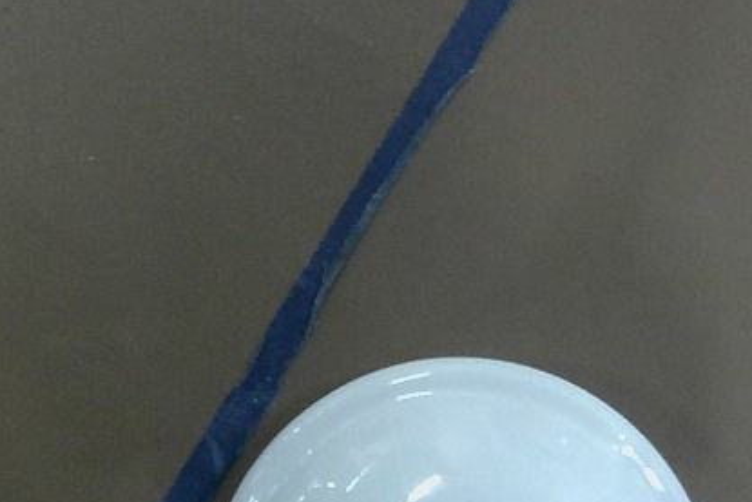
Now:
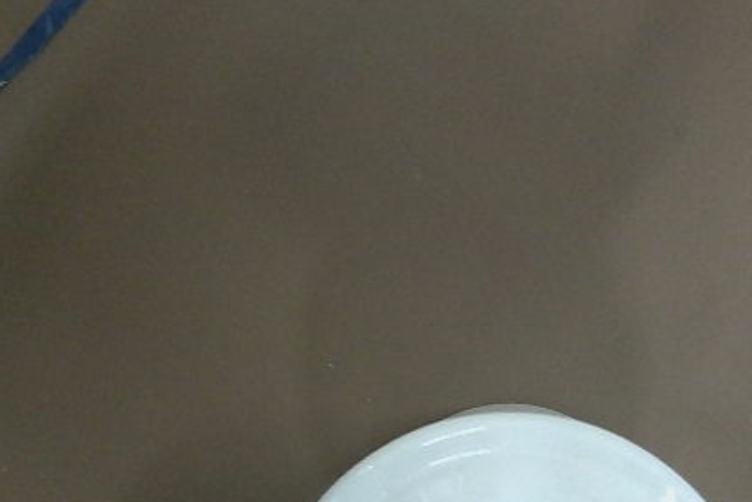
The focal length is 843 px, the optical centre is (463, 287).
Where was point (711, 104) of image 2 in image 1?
out of view
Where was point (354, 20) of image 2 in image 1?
[700, 382]
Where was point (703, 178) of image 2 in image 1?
out of view
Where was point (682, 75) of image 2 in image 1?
out of view
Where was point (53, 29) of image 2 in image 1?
[228, 466]
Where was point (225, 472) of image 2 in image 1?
out of view
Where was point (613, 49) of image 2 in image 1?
out of view
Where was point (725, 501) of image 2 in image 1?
out of view
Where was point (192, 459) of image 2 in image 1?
out of view
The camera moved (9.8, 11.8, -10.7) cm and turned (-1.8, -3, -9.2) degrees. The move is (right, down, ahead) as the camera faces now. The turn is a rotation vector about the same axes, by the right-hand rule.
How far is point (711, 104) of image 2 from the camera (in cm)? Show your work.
In image 1: out of view, so can't triangulate
Depth ≈ 28.8 cm
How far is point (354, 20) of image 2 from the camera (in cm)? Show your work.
In image 1: (700, 382)
Lens distortion: small
With the camera's turn undone = (700, 382) rotated by (1.8, 3, 9.2) degrees = (731, 397)
Shift in x = 731 - 354 = 377 px
Pixels from centre = 731 - 463 = 268 px
Depth = (focal length × move right - pixels from centre × move ahead) / shift = (843 × 9.8 - 268 × (-10.7)) / 377 = (8261.4 - (-2867.6)) / 377 = 11129 / 377 = 29.5 cm
